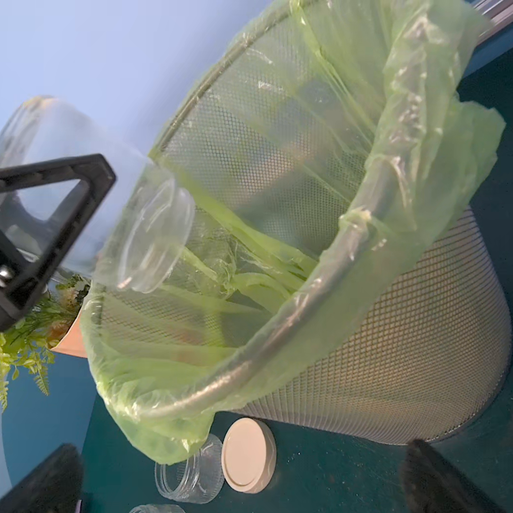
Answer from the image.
Input: how should the end effector move to reach the uncapped jar at (66,147), relative to itself
Output: Left by 8.8 centimeters; up by 6.7 centimeters; forward by 11.9 centimeters
